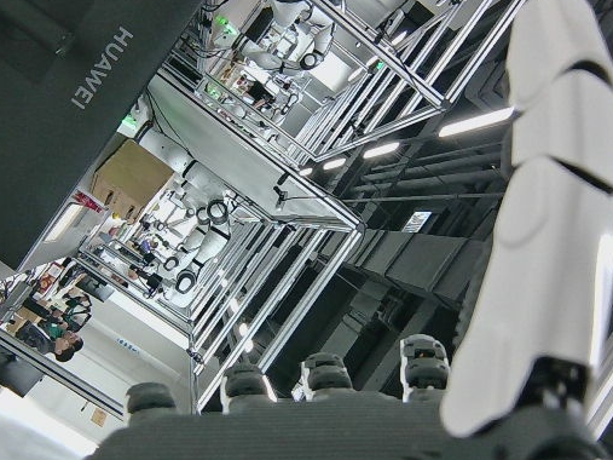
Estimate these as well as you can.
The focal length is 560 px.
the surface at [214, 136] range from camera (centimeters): 249.0
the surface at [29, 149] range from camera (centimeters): 66.0
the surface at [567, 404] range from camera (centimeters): 7.4
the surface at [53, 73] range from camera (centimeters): 65.1
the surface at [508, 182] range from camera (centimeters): 9.2
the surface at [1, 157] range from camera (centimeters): 66.1
